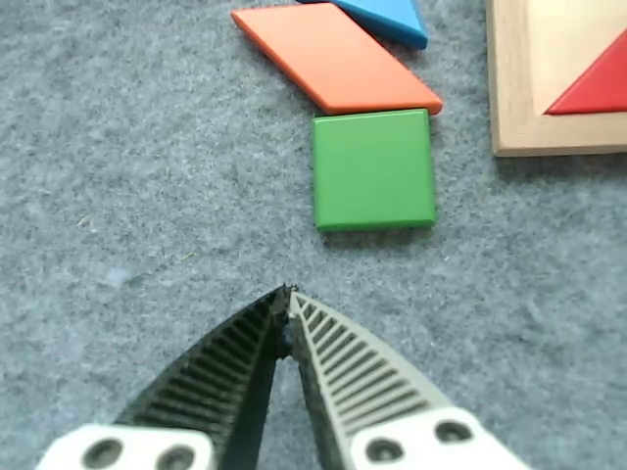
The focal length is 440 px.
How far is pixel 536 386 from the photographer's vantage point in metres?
0.125

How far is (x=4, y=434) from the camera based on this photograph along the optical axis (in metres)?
0.149

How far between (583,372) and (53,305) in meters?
0.167

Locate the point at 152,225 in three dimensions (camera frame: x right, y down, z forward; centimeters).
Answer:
(-5.4, -0.3, 14.9)

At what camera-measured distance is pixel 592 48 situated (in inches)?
5.14

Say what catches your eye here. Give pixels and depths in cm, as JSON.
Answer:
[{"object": "green square", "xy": [373, 169], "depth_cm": 13.0}]

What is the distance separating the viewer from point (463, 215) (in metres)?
0.134

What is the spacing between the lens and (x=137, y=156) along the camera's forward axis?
0.153 meters

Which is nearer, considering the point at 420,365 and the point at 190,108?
the point at 420,365

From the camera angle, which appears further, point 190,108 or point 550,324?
point 190,108

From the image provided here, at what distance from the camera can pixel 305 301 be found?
121 millimetres

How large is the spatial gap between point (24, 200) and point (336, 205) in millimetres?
114

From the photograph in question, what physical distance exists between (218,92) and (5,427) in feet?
0.443

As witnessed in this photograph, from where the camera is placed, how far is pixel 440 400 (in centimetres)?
8.3

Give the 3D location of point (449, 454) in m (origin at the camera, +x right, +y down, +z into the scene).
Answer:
(0.022, 0.035, 0.071)

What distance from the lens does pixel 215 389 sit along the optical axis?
0.091 meters

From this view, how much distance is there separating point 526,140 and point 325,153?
57 mm
